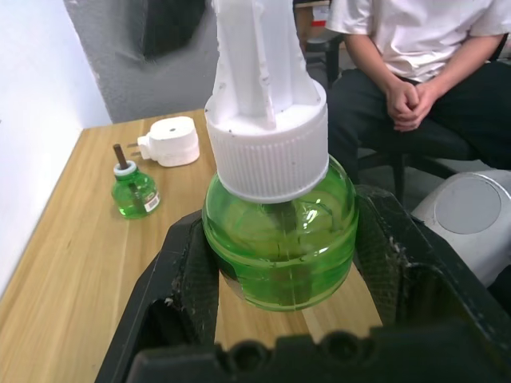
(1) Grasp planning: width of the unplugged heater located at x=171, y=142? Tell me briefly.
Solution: My estimate is 77 mm.
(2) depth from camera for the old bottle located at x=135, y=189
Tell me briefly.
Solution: Its depth is about 314 mm.
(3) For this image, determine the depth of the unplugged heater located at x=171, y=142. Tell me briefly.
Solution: The depth is 376 mm.
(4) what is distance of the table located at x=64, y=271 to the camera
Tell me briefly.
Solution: It's 279 mm away.
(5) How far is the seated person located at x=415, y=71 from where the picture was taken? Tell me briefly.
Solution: Somewhere near 852 mm.
